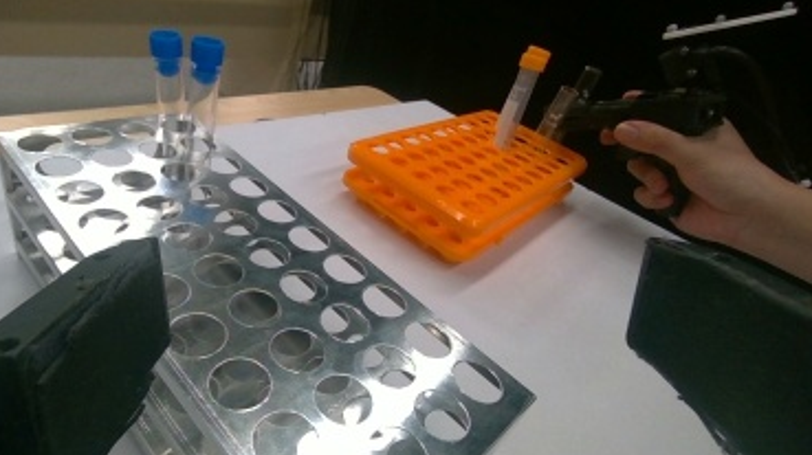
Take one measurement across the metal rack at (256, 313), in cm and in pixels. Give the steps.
Real span: about 11.7 cm
Edges: (134, 429), (309, 215)
Apparent span = sqrt((309 - 134)^2 + (429 - 215)^2) = 276 px
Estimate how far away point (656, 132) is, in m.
0.394
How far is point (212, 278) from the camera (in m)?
0.178
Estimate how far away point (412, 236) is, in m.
0.375
